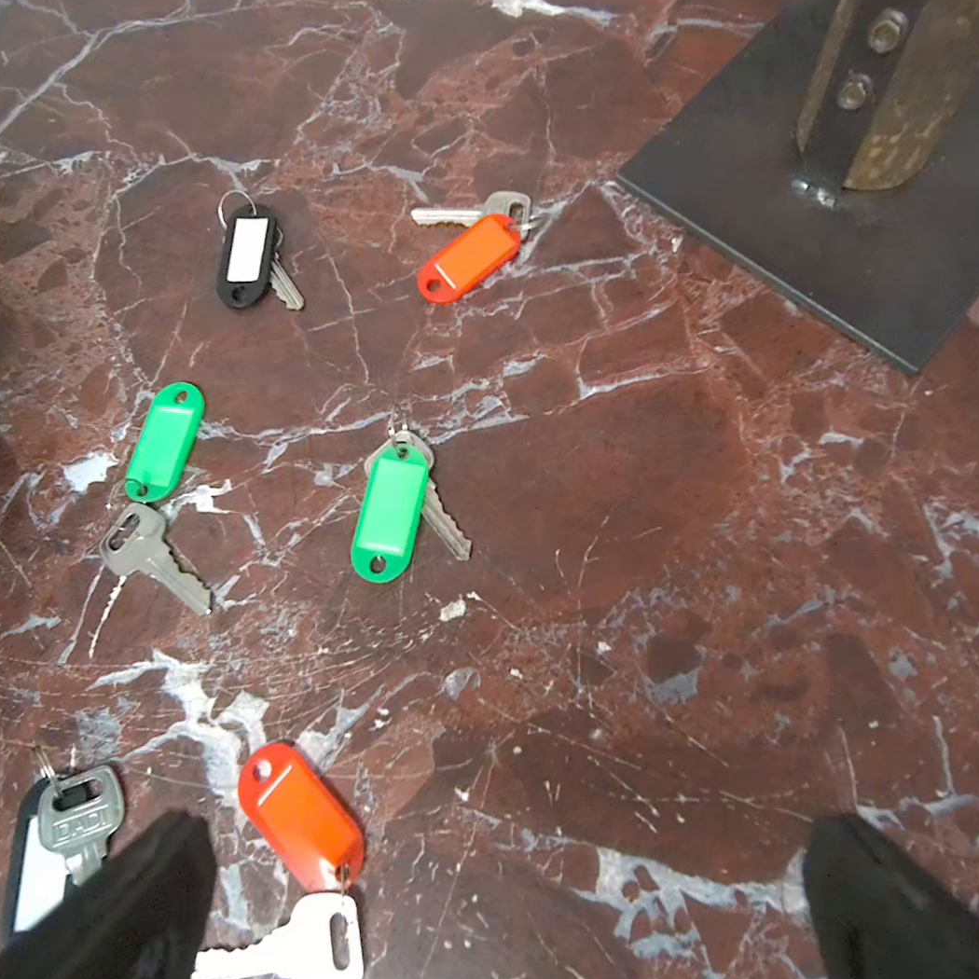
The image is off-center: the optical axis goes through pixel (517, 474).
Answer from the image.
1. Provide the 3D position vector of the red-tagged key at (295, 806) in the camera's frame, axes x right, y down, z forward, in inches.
-2.6, 3.8, 7.8
